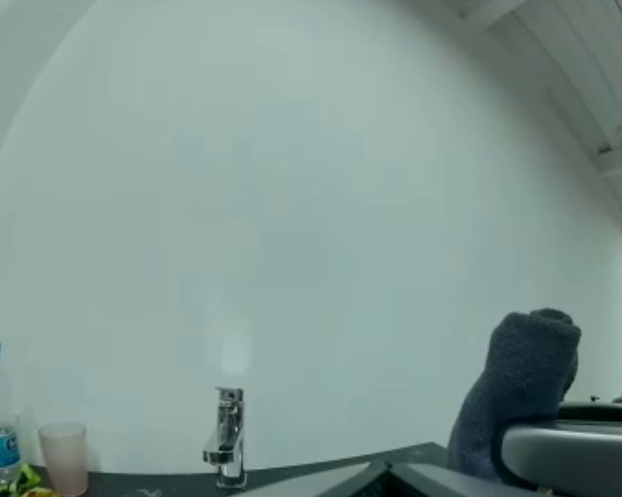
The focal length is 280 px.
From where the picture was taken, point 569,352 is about 77 mm away.
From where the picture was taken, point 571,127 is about 1568 mm away.
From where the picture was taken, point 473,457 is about 83 mm away.
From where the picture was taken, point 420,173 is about 767 mm away.
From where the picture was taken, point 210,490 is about 342 mm away.
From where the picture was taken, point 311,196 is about 633 mm away.
